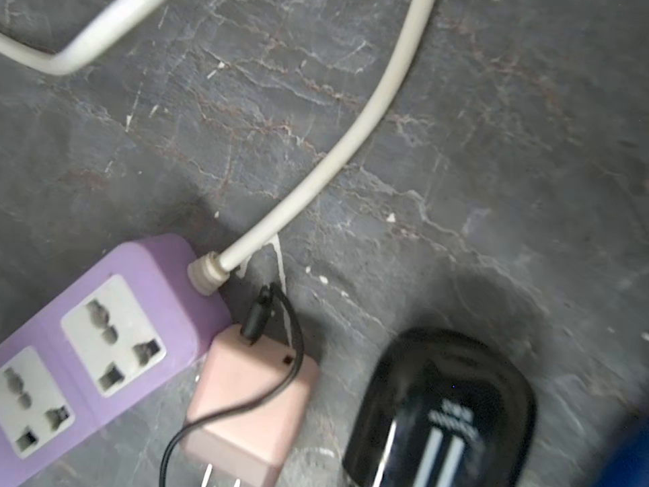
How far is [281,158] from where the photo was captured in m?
0.18

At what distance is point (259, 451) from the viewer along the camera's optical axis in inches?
6.39

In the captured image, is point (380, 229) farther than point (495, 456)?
Yes

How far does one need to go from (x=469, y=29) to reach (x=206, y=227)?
119mm

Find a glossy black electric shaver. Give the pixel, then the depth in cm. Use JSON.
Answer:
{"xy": [440, 414], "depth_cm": 14.3}

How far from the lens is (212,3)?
17.5 cm

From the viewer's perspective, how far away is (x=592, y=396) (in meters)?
0.17

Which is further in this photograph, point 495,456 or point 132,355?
point 132,355

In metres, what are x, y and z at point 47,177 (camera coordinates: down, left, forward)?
(-0.027, 0.123, 0.195)

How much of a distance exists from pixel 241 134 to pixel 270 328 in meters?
0.07

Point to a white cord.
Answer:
(380, 99)

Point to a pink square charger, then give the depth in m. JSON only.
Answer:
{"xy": [265, 436], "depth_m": 0.162}

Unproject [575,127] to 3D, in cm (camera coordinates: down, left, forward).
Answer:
(-3.6, -8.4, 15.9)

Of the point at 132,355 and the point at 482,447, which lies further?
the point at 132,355

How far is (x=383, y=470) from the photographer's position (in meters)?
0.15

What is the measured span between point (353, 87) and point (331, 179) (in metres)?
0.03

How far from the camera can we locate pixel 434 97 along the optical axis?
0.17 metres

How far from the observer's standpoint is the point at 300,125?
0.17 m

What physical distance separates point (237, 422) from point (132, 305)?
55 millimetres

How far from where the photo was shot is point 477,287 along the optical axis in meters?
0.17
